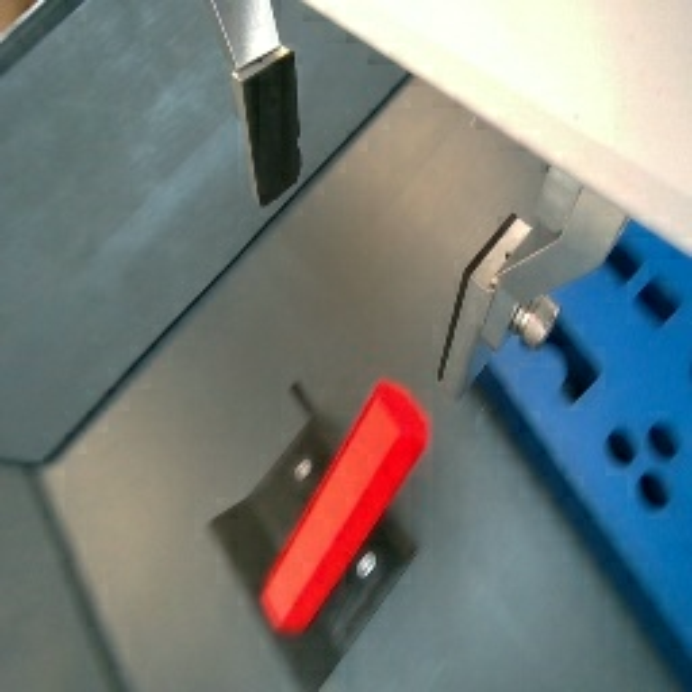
What's the camera depth reading for the point at column 571, row 320? Answer: about 313 mm
How far back from the lens is the point at column 220, row 255? Answer: about 419 mm
i need the depth for the point at column 114, row 404 Answer: about 405 mm
Which is farther from the spot the photo was taken from, the point at column 155, row 360 or the point at column 601, row 487? Answer: the point at column 155, row 360
